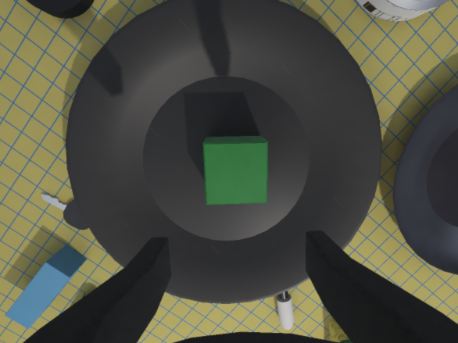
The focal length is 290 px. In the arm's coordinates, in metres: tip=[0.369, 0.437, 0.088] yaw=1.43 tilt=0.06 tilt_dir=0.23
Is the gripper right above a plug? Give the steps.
Plug: pixel (285, 310)
Where the gripper would land: (233, 203)
Error right in the picture ~ 0.045 m
Error up in the picture ~ -0.122 m
Picture right, in the arm's axes = (cos(yaw), sin(yaw)) = (cos(1.43), sin(1.43)) = (0.140, 0.990)
Picture up, in the arm's axes = (-sin(yaw), cos(yaw)) = (-0.990, 0.140)
Move = error right * picture right + error up * picture up = 0.045 * (0.140, 0.990) + (-0.122) * (-0.990, 0.140) = (0.127, 0.027) m
New position = tip + move = (0.369, 0.437) + (0.127, 0.027) = (0.496, 0.464) m
Distance to move = sqrt(0.127**2 + 0.027**2) = 0.130 m
Lined up (within 0.02 m)? 0.130 >= 0.02, so no
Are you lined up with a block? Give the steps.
Block: pixel (45, 287)
Where the gripper would land: (233, 203)
Error right in the picture ~ -0.160 m
Error up in the picture ~ -0.071 m
Picture right, in the arm's axes = (cos(yaw), sin(yaw)) = (cos(1.43), sin(1.43)) = (0.140, 0.990)
Picture up, in the arm's axes = (-sin(yaw), cos(yaw)) = (-0.990, 0.140)
Move = error right * picture right + error up * picture up = -0.160 * (0.140, 0.990) + (-0.071) * (-0.990, 0.140) = (0.048, -0.168) m
New position = tip + move = (0.369, 0.437) + (0.048, -0.168) = (0.417, 0.269) m
Distance to move = sqrt(0.048**2 + (-0.168)**2) = 0.175 m
Lined up (within 0.02 m)? 0.175 >= 0.02, so no
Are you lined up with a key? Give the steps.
Key: pixel (69, 212)
Where the gripper would land: (233, 203)
Error right in the picture ~ -0.144 m
Error up in the picture ~ -0.015 m
Picture right, in the arm's axes = (cos(yaw), sin(yaw)) = (cos(1.43), sin(1.43)) = (0.140, 0.990)
Picture up, in the arm's axes = (-sin(yaw), cos(yaw)) = (-0.990, 0.140)
Move = error right * picture right + error up * picture up = -0.144 * (0.140, 0.990) + (-0.015) * (-0.990, 0.140) = (-0.005, -0.145) m
New position = tip + move = (0.369, 0.437) + (-0.005, -0.145) = (0.364, 0.292) m
Distance to move = sqrt((-0.005)**2 + (-0.145)**2) = 0.145 m
Lined up (within 0.02 m)? 0.145 >= 0.02, so no
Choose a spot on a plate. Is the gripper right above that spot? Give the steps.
Plate: pixel (223, 92)
Where the gripper would land: (233, 203)
Error right in the picture ~ -0.004 m
Error up in the picture ~ 0.078 m
Picture right, in the arm's axes = (cos(yaw), sin(yaw)) = (cos(1.43), sin(1.43)) = (0.140, 0.990)
Picture up, in the arm's axes = (-sin(yaw), cos(yaw)) = (-0.990, 0.140)
Move = error right * picture right + error up * picture up = -0.004 * (0.140, 0.990) + 0.078 * (-0.990, 0.140) = (-0.078, 0.007) m
New position = tip + move = (0.369, 0.437) + (-0.078, 0.007) = (0.291, 0.444) m
Distance to move = sqrt((-0.078)**2 + 0.007**2) = 0.078 m
Lined up (within 0.02 m)? 0.078 >= 0.02, so no
